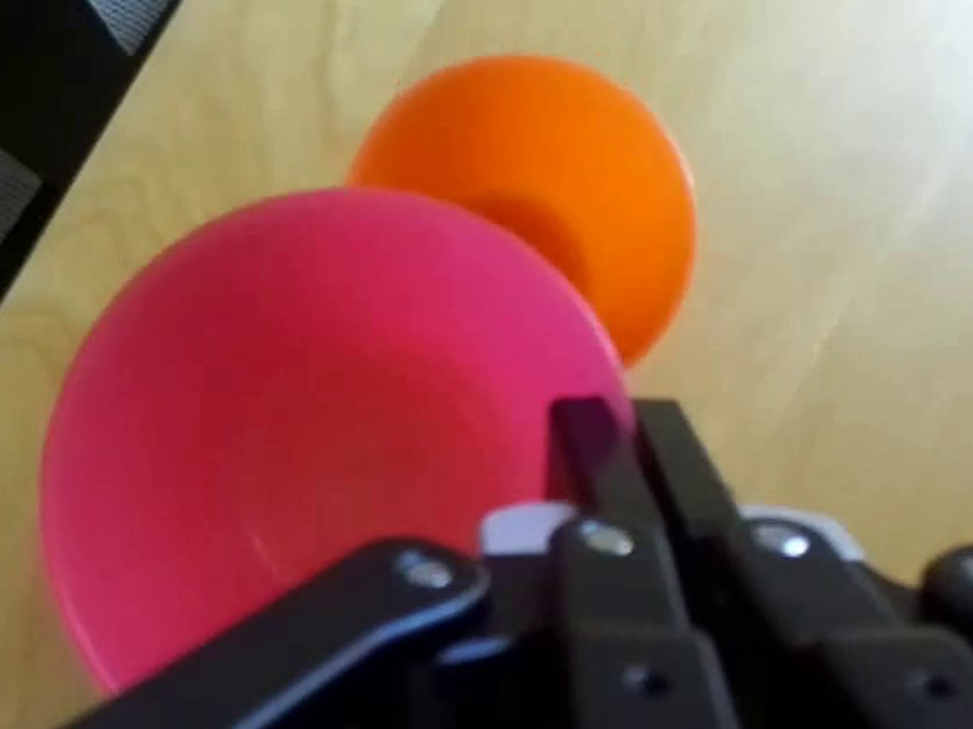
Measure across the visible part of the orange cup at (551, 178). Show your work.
True size ≈ 7.3 cm
Endpoints: (411, 87), (692, 270)
Size in pixels = √((692 - 411)² + (270 - 87)²) = 335 px
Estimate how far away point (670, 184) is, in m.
0.279
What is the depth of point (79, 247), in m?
0.365
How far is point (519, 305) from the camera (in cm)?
17.4
